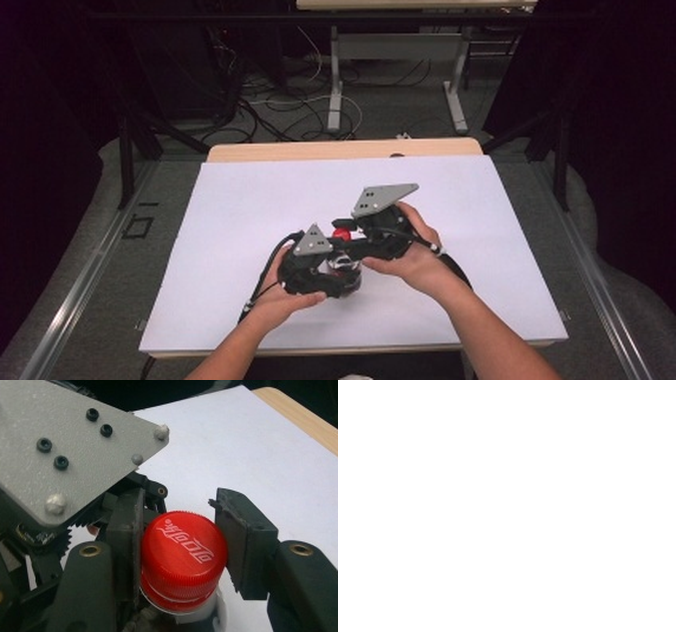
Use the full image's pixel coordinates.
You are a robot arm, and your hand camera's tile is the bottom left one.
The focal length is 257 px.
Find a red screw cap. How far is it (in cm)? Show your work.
Position in the image: (181, 549)
Edge pixels: (182, 615), (185, 511)
Apparent size = sqrt((185 - 182)^2 + (615 - 511)^2) = 104 px
True size: about 4.3 cm
Distance = focal length * true size / apparent size = 257 * 4.3 / 104 = 10.6 cm
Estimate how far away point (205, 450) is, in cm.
42.3
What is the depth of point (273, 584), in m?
0.089
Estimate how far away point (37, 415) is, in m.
0.068
